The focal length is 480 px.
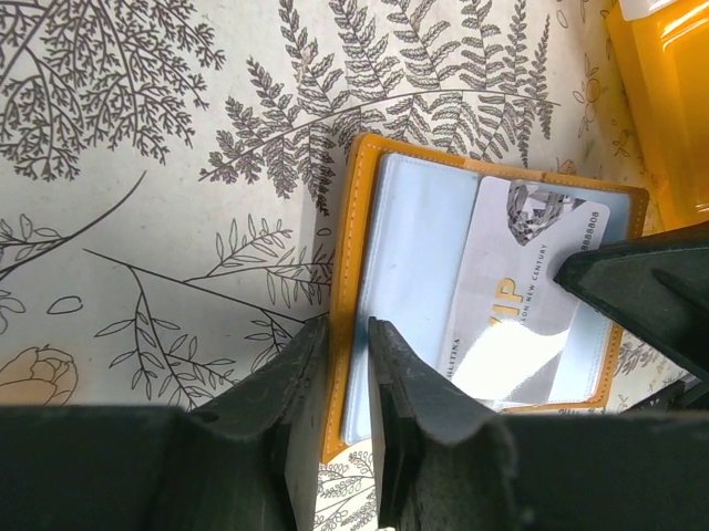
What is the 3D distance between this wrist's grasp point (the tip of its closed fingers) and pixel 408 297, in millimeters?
25

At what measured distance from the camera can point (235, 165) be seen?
126 mm

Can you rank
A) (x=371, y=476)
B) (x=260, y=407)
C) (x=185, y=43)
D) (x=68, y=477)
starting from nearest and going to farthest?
(x=68, y=477)
(x=260, y=407)
(x=185, y=43)
(x=371, y=476)

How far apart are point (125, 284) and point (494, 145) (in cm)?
14.2

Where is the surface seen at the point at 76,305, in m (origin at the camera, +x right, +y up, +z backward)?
(-0.064, -0.009, -0.109)

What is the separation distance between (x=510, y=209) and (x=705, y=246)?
7.2 cm

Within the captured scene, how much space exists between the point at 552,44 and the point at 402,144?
9.9 cm

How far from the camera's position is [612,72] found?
0.761 feet

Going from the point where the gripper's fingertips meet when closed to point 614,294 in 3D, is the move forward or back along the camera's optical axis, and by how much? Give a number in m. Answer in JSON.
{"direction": "forward", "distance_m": 0.033}

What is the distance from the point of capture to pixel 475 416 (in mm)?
73

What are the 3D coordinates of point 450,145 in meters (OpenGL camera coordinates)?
(0.035, 0.044, -0.173)

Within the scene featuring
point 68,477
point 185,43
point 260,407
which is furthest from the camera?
point 185,43

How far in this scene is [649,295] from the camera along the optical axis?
181 mm

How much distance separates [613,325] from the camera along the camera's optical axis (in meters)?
0.211

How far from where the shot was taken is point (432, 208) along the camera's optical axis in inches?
6.23

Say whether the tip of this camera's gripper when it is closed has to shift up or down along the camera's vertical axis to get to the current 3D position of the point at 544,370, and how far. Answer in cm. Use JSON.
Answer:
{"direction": "down", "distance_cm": 2.4}

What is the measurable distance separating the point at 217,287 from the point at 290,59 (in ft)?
0.213

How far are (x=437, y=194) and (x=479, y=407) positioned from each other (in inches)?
3.66

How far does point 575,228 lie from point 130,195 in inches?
6.32

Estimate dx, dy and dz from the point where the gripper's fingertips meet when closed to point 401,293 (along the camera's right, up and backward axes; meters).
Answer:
(0.017, 0.011, -0.009)

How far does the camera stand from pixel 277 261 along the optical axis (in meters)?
0.139

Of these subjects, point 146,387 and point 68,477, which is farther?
point 146,387

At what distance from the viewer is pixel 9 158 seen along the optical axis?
97 mm

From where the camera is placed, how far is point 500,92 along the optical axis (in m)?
0.184

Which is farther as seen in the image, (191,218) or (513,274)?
(513,274)

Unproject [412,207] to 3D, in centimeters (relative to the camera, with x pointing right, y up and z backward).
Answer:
(1.9, 1.9, -15.2)

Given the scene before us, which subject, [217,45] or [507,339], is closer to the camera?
[217,45]
